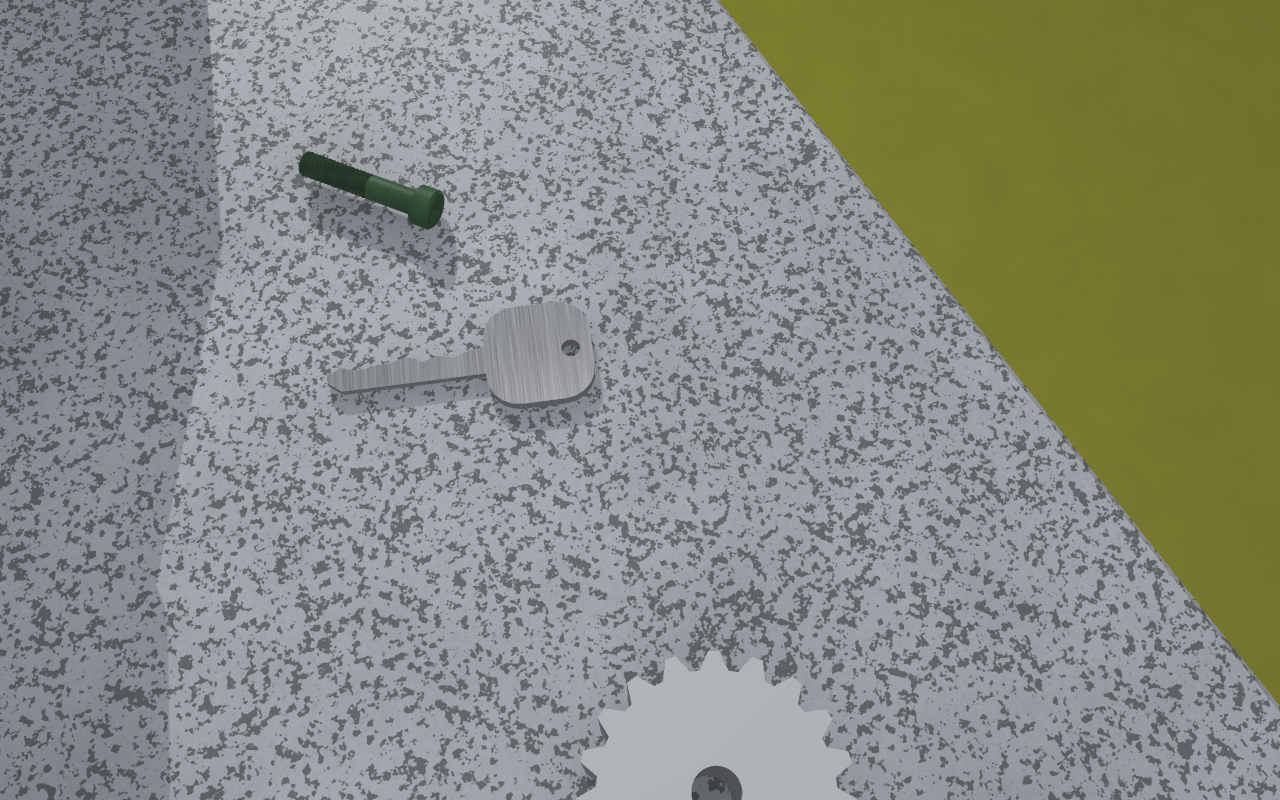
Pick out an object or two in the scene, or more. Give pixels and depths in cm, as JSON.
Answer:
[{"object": "key", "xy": [505, 360], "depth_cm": 23.6}]

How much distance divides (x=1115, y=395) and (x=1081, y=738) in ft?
2.65

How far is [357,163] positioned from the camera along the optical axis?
10.21 inches

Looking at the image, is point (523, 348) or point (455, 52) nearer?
point (523, 348)

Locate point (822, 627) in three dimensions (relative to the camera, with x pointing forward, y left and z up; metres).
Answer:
(0.217, -0.036, -0.045)

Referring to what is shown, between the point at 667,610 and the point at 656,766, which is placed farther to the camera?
the point at 667,610

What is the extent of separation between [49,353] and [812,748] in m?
0.18

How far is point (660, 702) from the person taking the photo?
19.0 centimetres

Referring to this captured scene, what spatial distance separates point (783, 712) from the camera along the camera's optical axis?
0.622ft

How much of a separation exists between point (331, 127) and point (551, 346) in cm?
8.1

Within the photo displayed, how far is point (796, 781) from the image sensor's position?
0.608 feet

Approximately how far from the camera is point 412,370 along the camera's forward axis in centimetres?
23.6

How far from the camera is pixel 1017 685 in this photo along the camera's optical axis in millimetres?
213

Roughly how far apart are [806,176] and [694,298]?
42 millimetres

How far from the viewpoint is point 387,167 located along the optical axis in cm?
25.9

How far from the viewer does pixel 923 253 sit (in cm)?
99.8

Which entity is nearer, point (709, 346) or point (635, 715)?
point (635, 715)

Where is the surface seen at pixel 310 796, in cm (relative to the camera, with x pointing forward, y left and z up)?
(20.4, 6.1, -7.4)
